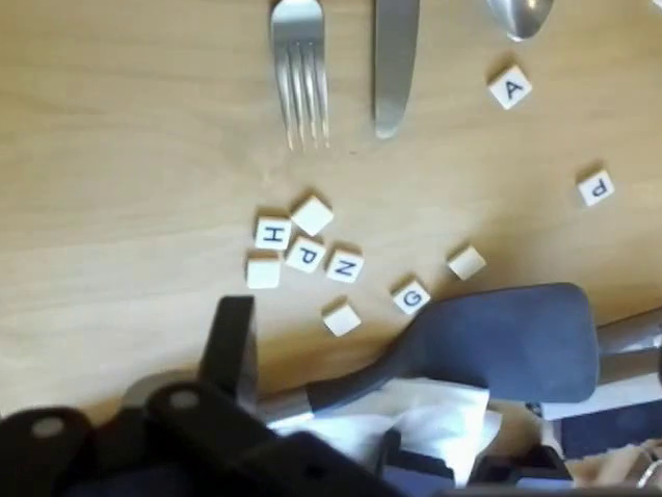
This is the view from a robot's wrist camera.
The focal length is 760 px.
For this image, determine the depth of the fork near (299,14). No need to be exact. Say it as you would aloud. Answer: Thirty-eight centimetres
For this image, determine the depth of the spot at (530,57). No need to be exact. Say it as you would aloud. Answer: Forty-two centimetres
For this image, determine the depth of the spot at (154,421). No need to be exact. Say it as you would aloud. Answer: Eleven centimetres
For this image, determine the depth of the spot at (653,305). No need to be exact. Say it as you would aloud. Answer: Fifty-six centimetres
For this image, determine the depth of the spot at (369,482). No need to be exact. Say it as you would aloud. Answer: Nine centimetres
